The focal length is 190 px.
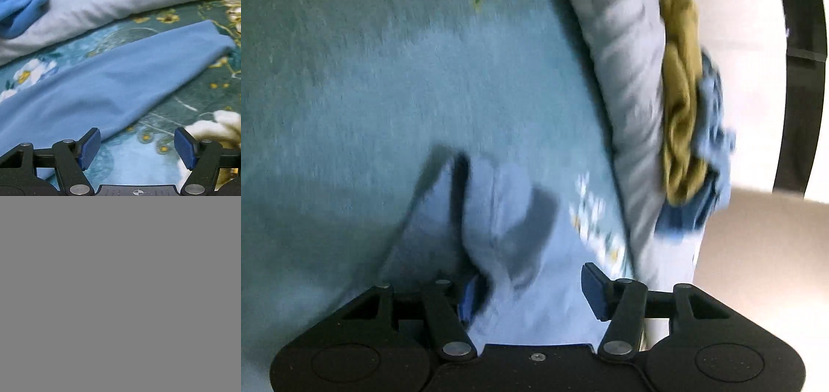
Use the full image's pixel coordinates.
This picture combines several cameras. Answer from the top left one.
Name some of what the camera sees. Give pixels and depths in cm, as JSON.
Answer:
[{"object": "blue garment", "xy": [101, 77], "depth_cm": 31.4}]

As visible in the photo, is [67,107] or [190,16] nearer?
[67,107]

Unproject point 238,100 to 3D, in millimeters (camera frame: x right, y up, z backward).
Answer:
(177, -5, -255)

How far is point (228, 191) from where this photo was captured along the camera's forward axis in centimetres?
5.1

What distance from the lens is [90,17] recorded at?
342mm

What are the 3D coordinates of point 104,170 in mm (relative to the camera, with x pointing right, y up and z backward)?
(-22, -98, -247)

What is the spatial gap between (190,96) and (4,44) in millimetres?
363

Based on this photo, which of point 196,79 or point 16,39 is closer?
point 196,79

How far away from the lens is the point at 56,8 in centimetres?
35.2

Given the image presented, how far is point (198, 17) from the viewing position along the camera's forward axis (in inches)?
13.46

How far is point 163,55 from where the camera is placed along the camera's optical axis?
30.2 cm

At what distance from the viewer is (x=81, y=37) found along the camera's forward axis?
0.362 m

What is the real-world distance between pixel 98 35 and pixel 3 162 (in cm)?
31.9

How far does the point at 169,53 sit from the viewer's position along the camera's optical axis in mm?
300

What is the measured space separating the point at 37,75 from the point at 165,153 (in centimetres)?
26.3

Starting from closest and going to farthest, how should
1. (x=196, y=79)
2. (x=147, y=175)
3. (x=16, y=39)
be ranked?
(x=147, y=175)
(x=196, y=79)
(x=16, y=39)

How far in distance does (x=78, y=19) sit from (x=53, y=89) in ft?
0.457

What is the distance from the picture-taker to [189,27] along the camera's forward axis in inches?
12.76
